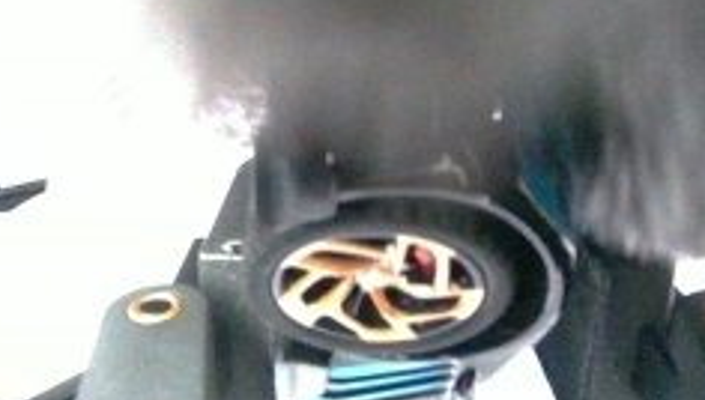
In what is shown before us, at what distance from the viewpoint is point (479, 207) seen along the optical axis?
0.068m

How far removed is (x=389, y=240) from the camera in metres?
0.069

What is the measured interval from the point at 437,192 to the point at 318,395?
0.107 ft

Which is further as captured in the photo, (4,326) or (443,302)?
(4,326)

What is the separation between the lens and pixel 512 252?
70 mm

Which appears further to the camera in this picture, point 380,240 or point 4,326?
point 4,326

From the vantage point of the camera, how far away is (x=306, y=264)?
0.071 meters

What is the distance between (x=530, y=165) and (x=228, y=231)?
35 millimetres

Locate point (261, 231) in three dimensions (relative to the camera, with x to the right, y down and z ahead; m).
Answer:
(-0.010, 0.003, 0.070)

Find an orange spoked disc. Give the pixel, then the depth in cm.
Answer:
(389, 288), 7.2 cm

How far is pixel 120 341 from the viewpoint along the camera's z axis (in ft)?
0.214

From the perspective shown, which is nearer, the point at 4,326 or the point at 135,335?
the point at 135,335

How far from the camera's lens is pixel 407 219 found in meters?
0.068

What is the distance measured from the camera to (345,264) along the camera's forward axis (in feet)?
0.233

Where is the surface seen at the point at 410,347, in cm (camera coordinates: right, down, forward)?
(0.6, 1.6, 7.4)

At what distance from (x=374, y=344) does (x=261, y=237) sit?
0.71 inches

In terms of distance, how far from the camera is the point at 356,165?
0.222 feet
